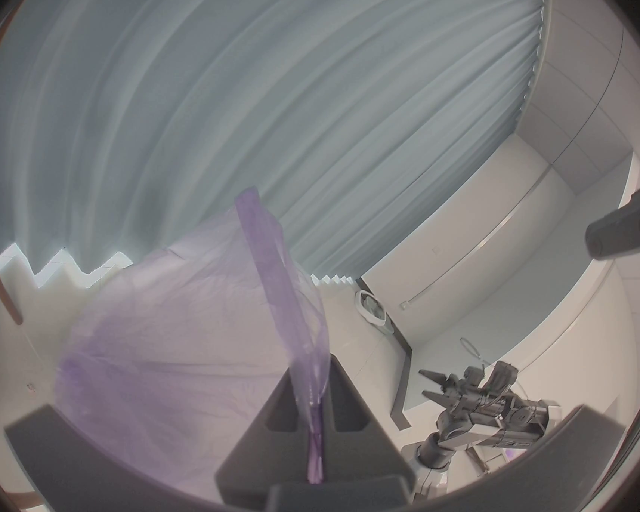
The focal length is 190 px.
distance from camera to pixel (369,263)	2.09 meters.
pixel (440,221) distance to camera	1.94 meters.
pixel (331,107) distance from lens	0.45 meters.
